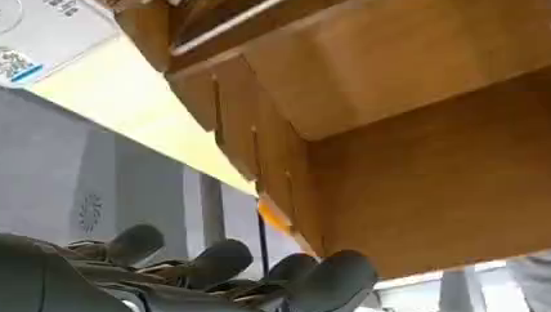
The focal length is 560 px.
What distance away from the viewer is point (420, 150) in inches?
8.43

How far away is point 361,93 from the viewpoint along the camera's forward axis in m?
0.214

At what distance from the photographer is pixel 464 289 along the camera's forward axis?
331.7 centimetres

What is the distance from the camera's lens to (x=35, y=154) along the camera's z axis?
76.69 inches

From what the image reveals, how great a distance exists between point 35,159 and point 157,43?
80.14 inches

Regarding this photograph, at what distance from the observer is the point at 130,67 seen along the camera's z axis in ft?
0.977

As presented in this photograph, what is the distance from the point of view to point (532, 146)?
196 millimetres

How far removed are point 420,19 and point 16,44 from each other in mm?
160

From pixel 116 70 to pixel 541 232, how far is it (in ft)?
0.708

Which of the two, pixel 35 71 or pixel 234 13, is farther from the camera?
pixel 35 71

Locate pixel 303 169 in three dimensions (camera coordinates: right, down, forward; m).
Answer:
(0.010, 0.005, 0.225)

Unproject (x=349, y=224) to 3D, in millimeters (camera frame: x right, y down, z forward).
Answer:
(27, 26, 217)

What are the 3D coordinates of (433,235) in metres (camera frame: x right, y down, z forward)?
(0.054, 0.027, 0.202)

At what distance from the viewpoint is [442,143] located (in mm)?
211

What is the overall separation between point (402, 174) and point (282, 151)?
4.5 centimetres

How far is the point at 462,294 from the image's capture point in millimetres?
3310

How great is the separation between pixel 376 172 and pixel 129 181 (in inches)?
40.74

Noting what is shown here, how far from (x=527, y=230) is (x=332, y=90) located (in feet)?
0.259

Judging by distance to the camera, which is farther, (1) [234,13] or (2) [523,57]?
(2) [523,57]

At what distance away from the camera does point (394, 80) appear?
208 millimetres

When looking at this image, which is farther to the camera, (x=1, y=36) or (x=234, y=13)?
(x=1, y=36)
